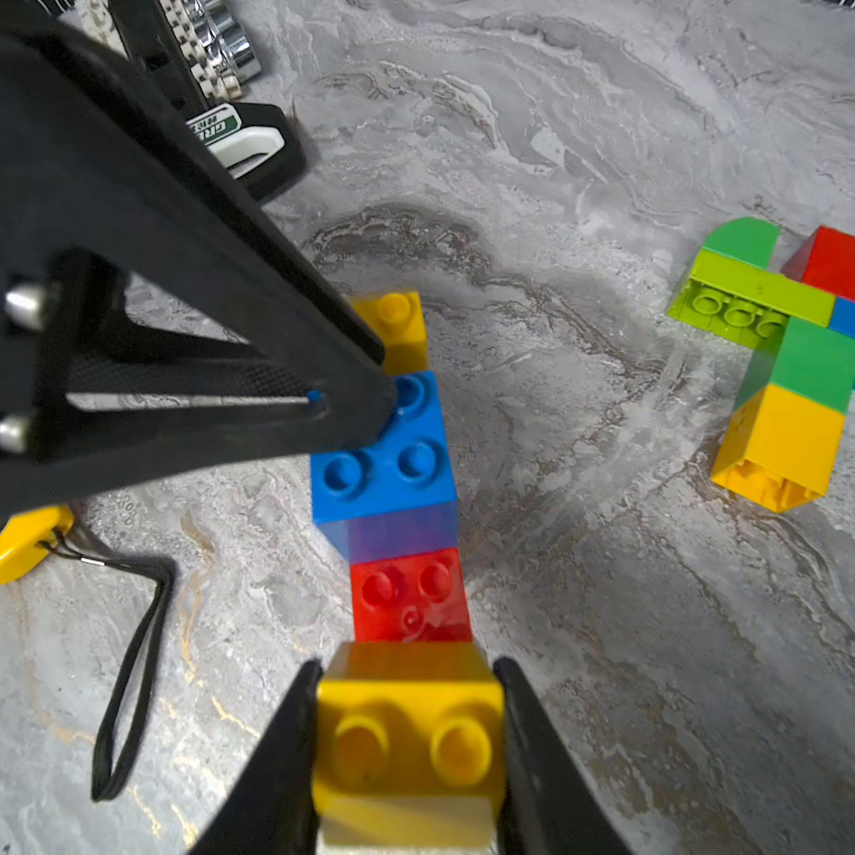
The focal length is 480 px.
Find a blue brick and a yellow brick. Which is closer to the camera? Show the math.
Blue brick: at (382, 488), depth ≈ 10.4 cm
Yellow brick: at (411, 702), depth ≈ 8.0 cm
Depths: 8.0 < 10.4
Closer: yellow brick
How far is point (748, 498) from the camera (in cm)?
22.8
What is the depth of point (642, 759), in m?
0.195
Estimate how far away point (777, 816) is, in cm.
18.4
